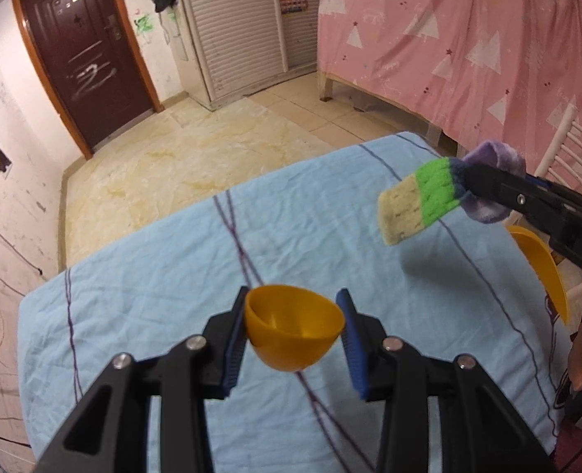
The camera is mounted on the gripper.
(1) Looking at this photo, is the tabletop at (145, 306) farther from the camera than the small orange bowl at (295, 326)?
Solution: Yes.
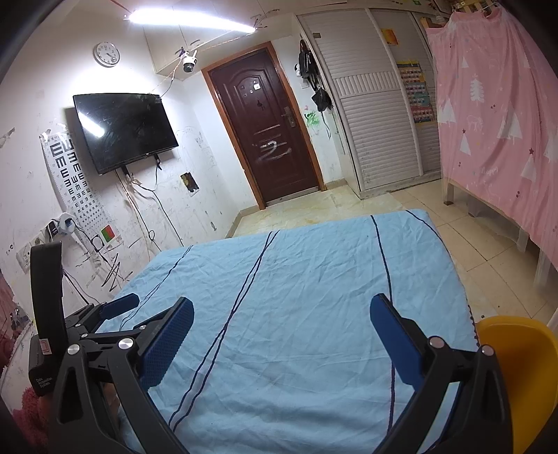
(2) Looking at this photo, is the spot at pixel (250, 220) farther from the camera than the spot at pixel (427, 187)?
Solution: Yes.
